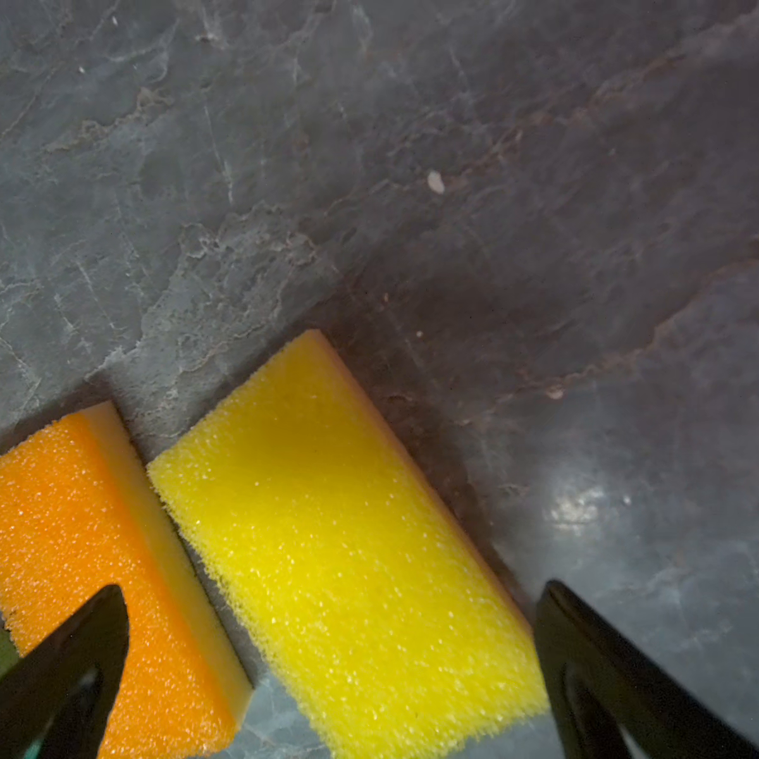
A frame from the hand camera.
**With the yellow rectangular foam sponge at (385, 623) held still, would the gripper need to move right to line up with it?
A. No
B. Yes**
B.

**As the image shows it, is the rectangular orange foam sponge at (61, 520) left or right of the yellow rectangular foam sponge at (385, 623)?
A. right
B. left**
B.

